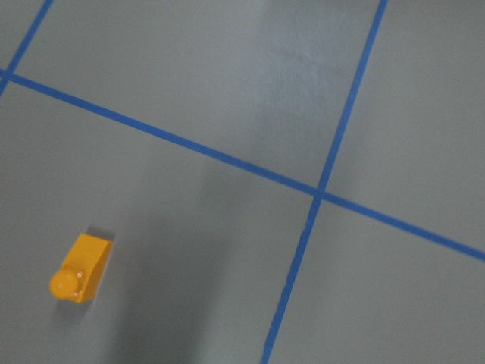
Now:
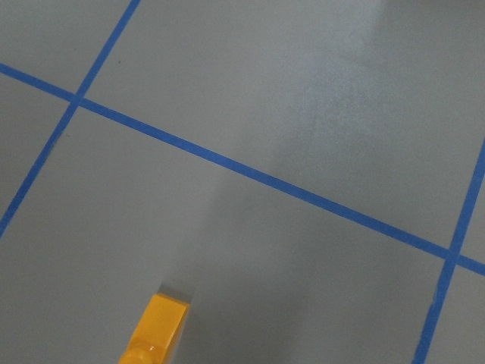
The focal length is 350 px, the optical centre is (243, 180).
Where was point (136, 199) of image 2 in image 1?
[64, 159]
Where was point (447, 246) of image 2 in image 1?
[316, 186]
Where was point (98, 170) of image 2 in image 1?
[30, 135]
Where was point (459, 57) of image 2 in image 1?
[329, 38]
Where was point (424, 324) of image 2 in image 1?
[298, 244]
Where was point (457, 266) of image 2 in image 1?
[322, 200]
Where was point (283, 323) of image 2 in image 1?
[189, 251]
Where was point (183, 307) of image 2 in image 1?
[107, 242]
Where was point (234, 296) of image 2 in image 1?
[150, 233]
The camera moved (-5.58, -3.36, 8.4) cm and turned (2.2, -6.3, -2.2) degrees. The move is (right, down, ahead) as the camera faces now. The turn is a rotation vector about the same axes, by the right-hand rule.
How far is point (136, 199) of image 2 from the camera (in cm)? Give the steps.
Same point in image 1: (64, 159)
Lens distortion: small
With the camera's turn undone = (64, 159) rotated by (-2.2, 6.3, 2.2) degrees = (111, 167)
Disparity in y = 167 - 199 = -32 px
Pixels from centre = 167 - 180 = -13 px
Depth = (focal length * move down - pixels from centre * move ahead) / disparity = (350 * (-3.36) - (-13) * 8.4) / (-32) = (-1176 - (-109.2)) / (-32) = -1066.8 / (-32) = 33.3 cm
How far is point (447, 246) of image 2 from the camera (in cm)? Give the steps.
Same point in image 1: (316, 186)
Lens distortion: small
With the camera's turn undone = (316, 186) rotated by (-2.2, 6.3, 2.2) degrees = (357, 203)
Disparity in x = 357 - 447 = -90 px
Pixels from centre = 357 - 243 = 114 px
Depth = (focal length * move right - pixels from centre * move ahead) / disparity = (350 * (-5.58) - 114 * 8.4) / (-90) = (-1953 - 957.6) / (-90) = -2910.6 / (-90) = 32.3 cm
